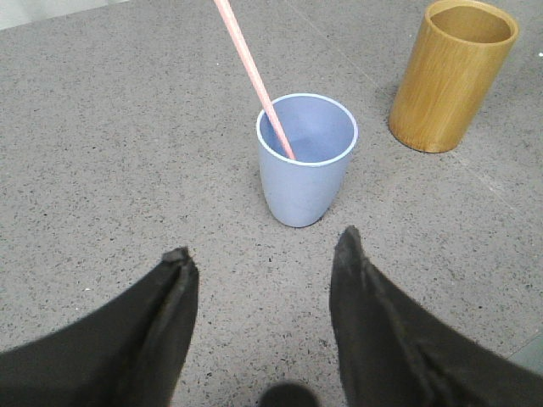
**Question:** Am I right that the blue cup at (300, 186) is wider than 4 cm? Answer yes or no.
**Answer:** yes

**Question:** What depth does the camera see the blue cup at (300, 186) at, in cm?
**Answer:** ~31.8 cm

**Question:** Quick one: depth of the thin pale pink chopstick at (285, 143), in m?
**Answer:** ~0.340 m

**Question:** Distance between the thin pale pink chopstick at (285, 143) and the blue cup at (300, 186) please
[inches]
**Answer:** ~1.7 in

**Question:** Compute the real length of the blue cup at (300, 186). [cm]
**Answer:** ~11.6 cm

